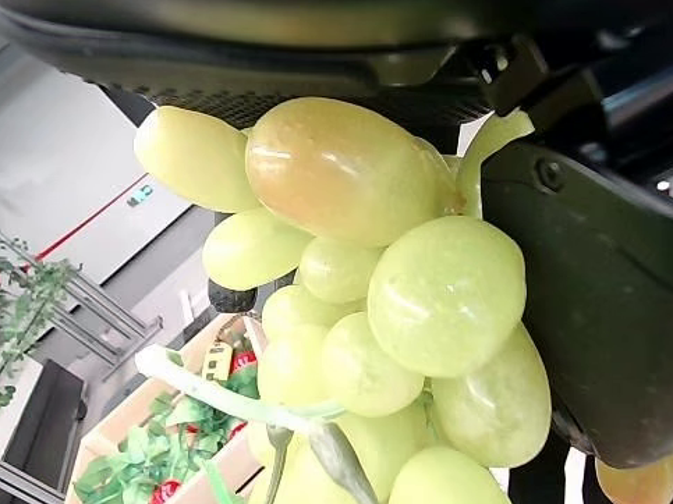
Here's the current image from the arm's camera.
Operator: I'd like to know how much farther the spot at <237, 163> is than the spot at <250, 141> from where the camera is. Roughly is fine.
Robot: 3 centimeters
Operator: What distance separates the spot at <498, 343> from the camera? Roughly is fine.
Robot: 8 centimeters
Operator: Compared with the spot at <298, 384>, is the spot at <389, 203> closer to the camera?
Robot: yes
Operator: In this picture, how far from the camera is the spot at <519, 483>? Roughly is fine.
Robot: 14 centimeters
Operator: The spot at <428, 322> is how far from the camera? Roughly is fine.
Robot: 8 centimeters
Operator: Now find how far the spot at <389, 203> is from the spot at <498, 343>. Roughly is fine.
Robot: 3 centimeters
